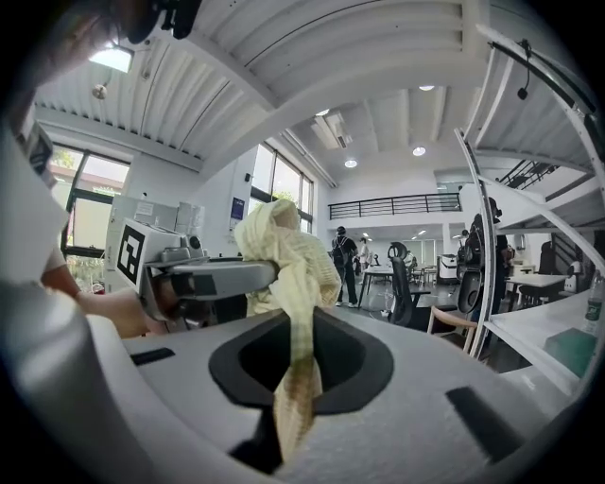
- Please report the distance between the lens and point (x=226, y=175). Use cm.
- 267.0 cm
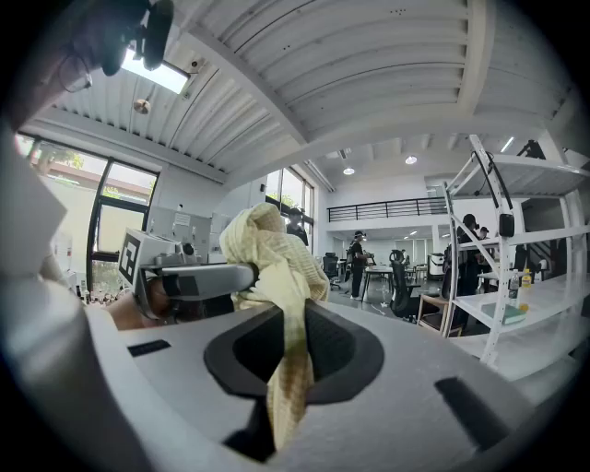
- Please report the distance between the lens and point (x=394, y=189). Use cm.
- 561.1 cm
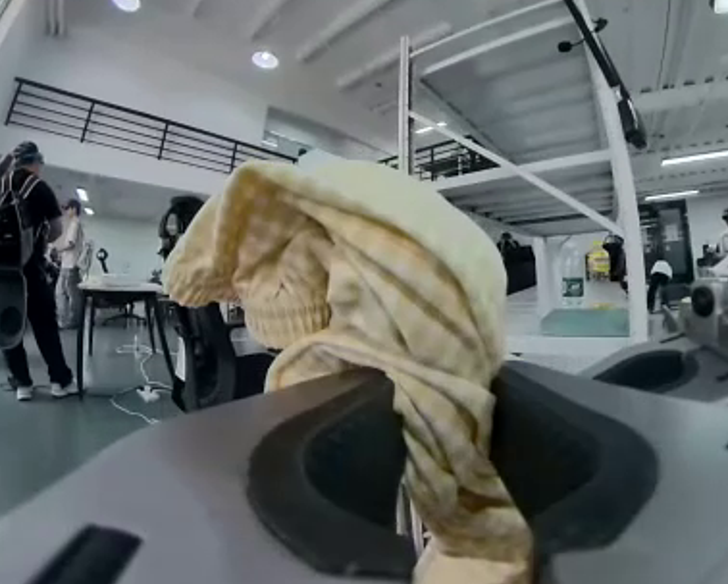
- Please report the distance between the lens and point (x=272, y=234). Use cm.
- 11.8 cm
